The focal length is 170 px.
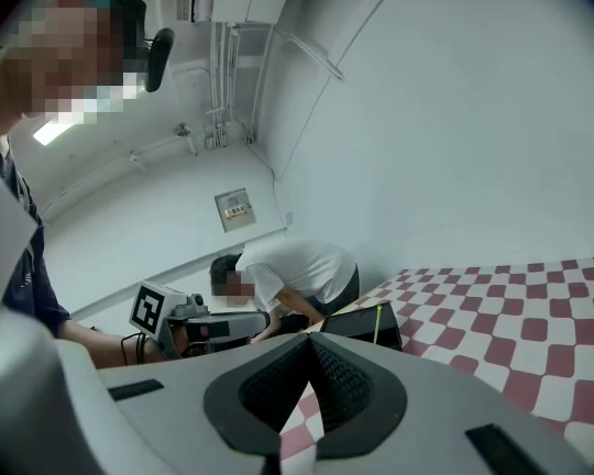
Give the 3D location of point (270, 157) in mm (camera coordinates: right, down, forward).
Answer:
(-416, -1210, 2419)

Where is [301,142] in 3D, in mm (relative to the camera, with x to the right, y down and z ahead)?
(38, -924, 1513)

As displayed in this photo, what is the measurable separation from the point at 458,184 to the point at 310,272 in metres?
0.834

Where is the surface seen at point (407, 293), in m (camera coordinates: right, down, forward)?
(0.492, 0.243, 0.624)

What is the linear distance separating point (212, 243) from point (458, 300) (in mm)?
2473

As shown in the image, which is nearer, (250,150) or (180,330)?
(180,330)

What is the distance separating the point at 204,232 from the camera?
2.167 m

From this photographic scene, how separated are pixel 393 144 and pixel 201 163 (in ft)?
8.441

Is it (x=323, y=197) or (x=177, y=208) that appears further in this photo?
(x=177, y=208)

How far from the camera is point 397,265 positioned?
3.138 feet

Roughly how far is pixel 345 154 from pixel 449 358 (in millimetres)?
1202

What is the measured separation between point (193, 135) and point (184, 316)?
2.712 metres

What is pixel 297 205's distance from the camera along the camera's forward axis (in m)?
2.094

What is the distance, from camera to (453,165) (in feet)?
1.625

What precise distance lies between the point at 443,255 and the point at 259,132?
277.5 cm

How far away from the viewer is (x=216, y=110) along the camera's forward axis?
1.727 m

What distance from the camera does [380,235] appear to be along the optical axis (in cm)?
103.3

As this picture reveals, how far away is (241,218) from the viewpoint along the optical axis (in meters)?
2.355

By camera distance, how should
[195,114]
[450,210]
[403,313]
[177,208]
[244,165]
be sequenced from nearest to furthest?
[403,313] < [450,210] < [195,114] < [177,208] < [244,165]

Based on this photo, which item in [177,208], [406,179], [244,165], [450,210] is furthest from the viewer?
[244,165]

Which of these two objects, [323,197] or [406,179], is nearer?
[406,179]

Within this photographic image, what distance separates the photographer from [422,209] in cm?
69.8

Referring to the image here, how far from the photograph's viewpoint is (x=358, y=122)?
875 mm
